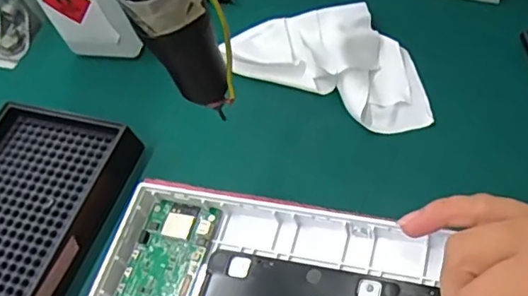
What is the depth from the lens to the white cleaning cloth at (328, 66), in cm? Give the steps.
Edge pixels: (235, 36), (434, 121)
Real span across the view ≈ 14.0 cm
Span in pixels = √((434 − 235)² + (121 − 36)²) = 216 px
Focal length ≈ 550 px
Depth = focal length × real span ÷ span in pixels = 550 × 14.0 ÷ 216 = 35.6 cm
